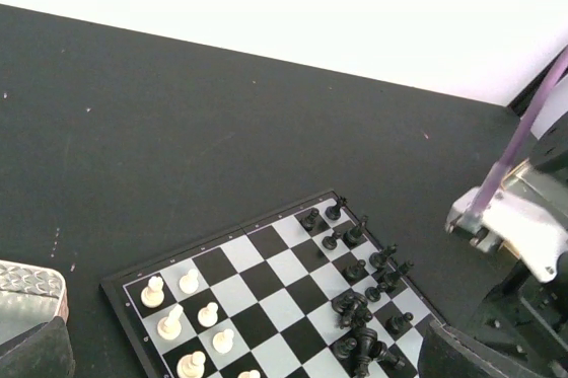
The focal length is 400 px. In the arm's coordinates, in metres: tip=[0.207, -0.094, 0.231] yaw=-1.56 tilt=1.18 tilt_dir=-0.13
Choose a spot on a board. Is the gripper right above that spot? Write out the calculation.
Board: at (271, 278)
Spot straight below the gripper: below the image
Gap right in the image ≈ 0.091 m
Gap up in the image ≈ 0.153 m
Image right, in the arm's axes = (cos(yaw), sin(yaw)) = (cos(-1.56), sin(-1.56)) = (0.011, -1.000)
Image up, in the arm's axes = (-sin(yaw), cos(yaw)) = (1.000, 0.011)
Move = gap right × image right + gap up × image up = 0.091 × (0.011, -1.000) + 0.153 × (1.000, 0.011) = (0.154, -0.089) m
Goal = tip + move = (0.207, -0.094) + (0.154, -0.089) = (0.361, -0.183) m
Distance to move = √(0.154² + (-0.089)²) = 0.178 m
Lined up (within 0.02 m)? 0.178 ≥ 0.02, so no
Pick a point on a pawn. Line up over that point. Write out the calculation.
Pawn: at (188, 283)
Spot straight below the gripper: below the image
Gap right in the image ≈ 0.013 m
Gap up in the image ≈ 0.131 m
Image right, in the arm's axes = (cos(yaw), sin(yaw)) = (cos(-1.56), sin(-1.56)) = (0.011, -1.000)
Image up, in the arm's axes = (-sin(yaw), cos(yaw)) = (1.000, 0.011)
Move = gap right × image right + gap up × image up = 0.013 × (0.011, -1.000) + 0.131 × (1.000, 0.011) = (0.131, -0.012) m
Goal = tip + move = (0.207, -0.094) + (0.131, -0.012) = (0.338, -0.106) m
Distance to move = √(0.131² + (-0.012)²) = 0.132 m
Lined up to begin with (within 0.02 m)? 0.132 ≥ 0.02, so no
